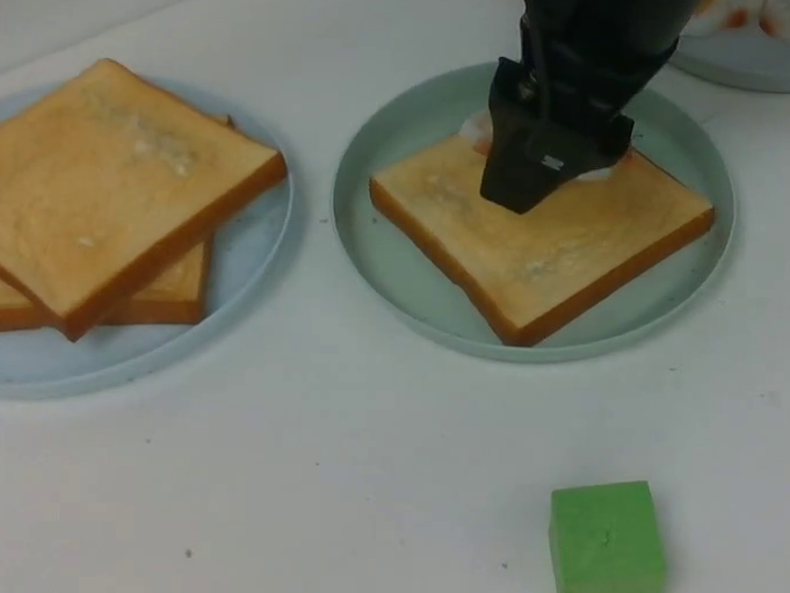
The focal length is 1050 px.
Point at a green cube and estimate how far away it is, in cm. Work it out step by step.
Location: (602, 529)
Edges: (552, 559), (662, 545)
Size in pixels = √((662 - 552)² + (559 - 545)²) = 111 px
True size ≈ 3.6 cm
Distance = focal length · true size / size in pixels = 1050 · 3.6 / 111 = 34.1 cm
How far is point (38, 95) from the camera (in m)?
0.510
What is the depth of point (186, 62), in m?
0.562
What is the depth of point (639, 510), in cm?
35.2
